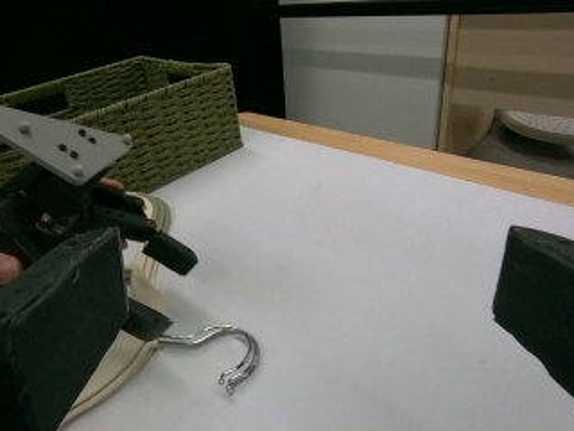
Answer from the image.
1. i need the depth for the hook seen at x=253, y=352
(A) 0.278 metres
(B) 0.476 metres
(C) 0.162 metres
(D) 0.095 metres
A
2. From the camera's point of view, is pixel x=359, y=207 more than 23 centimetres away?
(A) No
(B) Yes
B
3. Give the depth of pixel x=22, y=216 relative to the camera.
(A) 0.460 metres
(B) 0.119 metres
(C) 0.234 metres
C
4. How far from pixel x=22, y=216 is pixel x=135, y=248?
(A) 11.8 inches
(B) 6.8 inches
B
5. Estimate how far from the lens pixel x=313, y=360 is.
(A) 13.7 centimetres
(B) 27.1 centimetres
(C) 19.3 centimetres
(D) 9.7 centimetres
B
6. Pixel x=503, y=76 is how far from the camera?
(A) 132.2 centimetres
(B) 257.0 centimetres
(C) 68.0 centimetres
A
